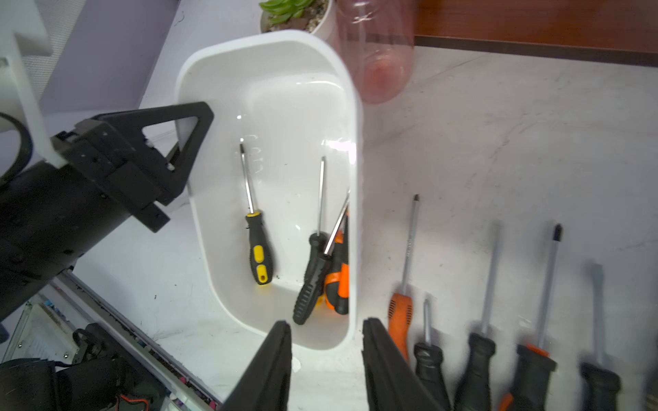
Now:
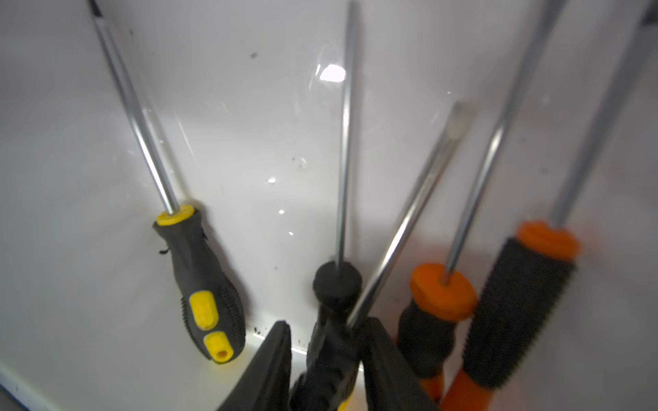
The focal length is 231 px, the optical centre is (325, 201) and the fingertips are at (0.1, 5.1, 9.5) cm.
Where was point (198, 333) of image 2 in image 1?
[255, 264]
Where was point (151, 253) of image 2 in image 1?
[239, 231]
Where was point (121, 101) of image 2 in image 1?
[243, 173]
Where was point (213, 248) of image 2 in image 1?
[264, 230]
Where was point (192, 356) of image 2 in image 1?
[249, 280]
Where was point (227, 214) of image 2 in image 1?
[271, 215]
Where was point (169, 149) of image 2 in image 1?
[254, 190]
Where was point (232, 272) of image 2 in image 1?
[269, 243]
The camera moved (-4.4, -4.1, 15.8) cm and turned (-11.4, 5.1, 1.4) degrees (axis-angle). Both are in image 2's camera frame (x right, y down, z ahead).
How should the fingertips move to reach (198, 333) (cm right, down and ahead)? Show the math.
Match in image 1: (255, 264)
Lens distortion: small
With the camera's turn undone = (255, 264) rotated by (11.4, -5.1, -1.4) degrees = (236, 220)
Shift in y = 220 - 333 = -113 px
Pixels from centre = 220 - 201 = 19 px
Depth = (focal length * move down - pixels from centre * move ahead) / shift = (231 * (-4.1) - 19 * 15.8) / (-113) = (-947.1 - 300.2) / (-113) = -1247.3 / (-113) = 11.0 cm
Right of the camera: about -6.0 cm
Down from the camera: about 5.8 cm
From the fingertips = (right, down, depth) - fingertips = (-6.0, 5.8, 11.0) - (0.1, 5.1, 9.5) = (-6.1, 0.7, 1.5) cm
Would closing now pinch that exact spot? no
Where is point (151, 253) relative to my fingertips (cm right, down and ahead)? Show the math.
Match in image 1: (239, 231)
Lens distortion: small
With the camera's turn undone = (239, 231) rotated by (11.4, -5.1, -1.4) degrees = (216, 187)
Shift in y = 187 - 253 = -66 px
Pixels from centre = 187 - 201 = -14 px
Depth = (focal length * move down - pixels from centre * move ahead) / shift = (231 * (-4.1) - (-14) * 15.8) / (-66) = (-947.1 - (-221.2)) / (-66) = -725.9 / (-66) = 11.0 cm
Right of the camera: about -8.3 cm
Down from the camera: about 2.3 cm
From the fingertips = (right, down, depth) - fingertips = (-8.3, 2.3, 11.0) - (0.1, 5.1, 9.5) = (-8.4, -2.8, 1.5) cm
Would closing now pinch that exact spot? no
